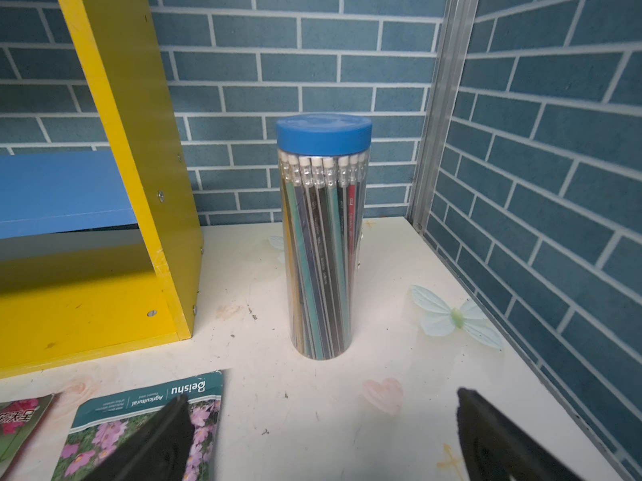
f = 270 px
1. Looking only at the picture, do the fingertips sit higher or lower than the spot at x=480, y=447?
Higher
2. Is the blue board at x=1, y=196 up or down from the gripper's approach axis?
Up
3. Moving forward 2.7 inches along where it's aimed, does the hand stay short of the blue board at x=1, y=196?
Yes
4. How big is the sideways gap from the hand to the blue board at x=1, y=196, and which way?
Left 279 millimetres
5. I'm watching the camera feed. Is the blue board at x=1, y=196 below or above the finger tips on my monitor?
Above
